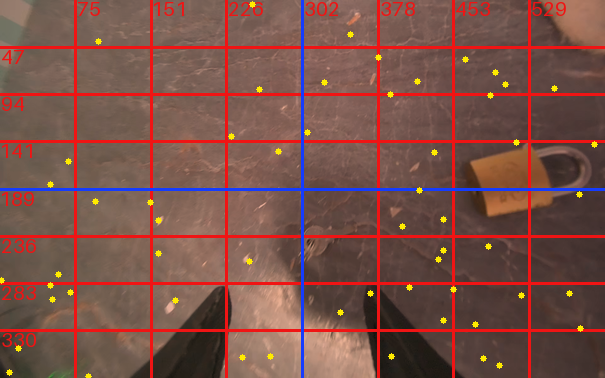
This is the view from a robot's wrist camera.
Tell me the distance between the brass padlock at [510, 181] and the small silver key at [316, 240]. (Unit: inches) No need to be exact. 4in.
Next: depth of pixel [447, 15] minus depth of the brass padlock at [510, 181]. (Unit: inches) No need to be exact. 1in.
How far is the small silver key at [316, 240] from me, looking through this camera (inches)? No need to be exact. 5in.
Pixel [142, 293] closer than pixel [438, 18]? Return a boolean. False
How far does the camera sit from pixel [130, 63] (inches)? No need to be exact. 8in.
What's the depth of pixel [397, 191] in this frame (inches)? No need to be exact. 5in.
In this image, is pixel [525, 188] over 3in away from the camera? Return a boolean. True
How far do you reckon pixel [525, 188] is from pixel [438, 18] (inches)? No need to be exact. 4in.
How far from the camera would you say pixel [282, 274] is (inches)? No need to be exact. 5in.
